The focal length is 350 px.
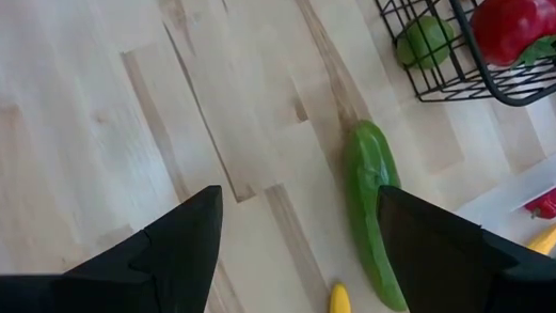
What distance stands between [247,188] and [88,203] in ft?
0.425

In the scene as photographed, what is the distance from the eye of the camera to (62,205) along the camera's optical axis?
10.82 inches

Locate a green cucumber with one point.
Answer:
(374,212)

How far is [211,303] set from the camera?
0.293 m

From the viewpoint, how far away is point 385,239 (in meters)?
0.105

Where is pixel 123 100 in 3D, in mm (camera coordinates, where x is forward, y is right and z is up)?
(286, -129, 47)

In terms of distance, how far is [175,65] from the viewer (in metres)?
0.294

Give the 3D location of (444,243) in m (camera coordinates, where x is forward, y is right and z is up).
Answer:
(0.075, 0.036, -0.019)

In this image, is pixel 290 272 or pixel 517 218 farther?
pixel 517 218

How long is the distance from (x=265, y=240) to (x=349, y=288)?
89 mm

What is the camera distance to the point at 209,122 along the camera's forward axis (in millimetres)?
298

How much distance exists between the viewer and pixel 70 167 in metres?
0.277

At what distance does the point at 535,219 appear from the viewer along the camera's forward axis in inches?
13.68

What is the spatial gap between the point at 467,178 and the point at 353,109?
0.135 meters

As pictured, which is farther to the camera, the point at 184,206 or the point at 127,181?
the point at 127,181

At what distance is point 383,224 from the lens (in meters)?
0.108

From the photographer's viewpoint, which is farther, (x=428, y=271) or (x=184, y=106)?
(x=184, y=106)

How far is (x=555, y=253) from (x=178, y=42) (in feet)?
1.376
